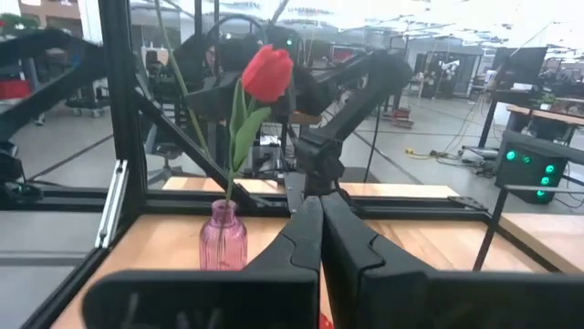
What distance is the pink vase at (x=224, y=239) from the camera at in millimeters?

361 mm

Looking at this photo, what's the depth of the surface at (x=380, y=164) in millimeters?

3375 mm

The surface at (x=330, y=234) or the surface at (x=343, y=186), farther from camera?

the surface at (x=343, y=186)

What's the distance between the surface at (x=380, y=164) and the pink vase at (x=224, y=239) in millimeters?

3211 mm

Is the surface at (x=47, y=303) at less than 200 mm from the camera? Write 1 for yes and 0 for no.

0

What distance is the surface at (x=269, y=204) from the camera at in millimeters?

592 mm

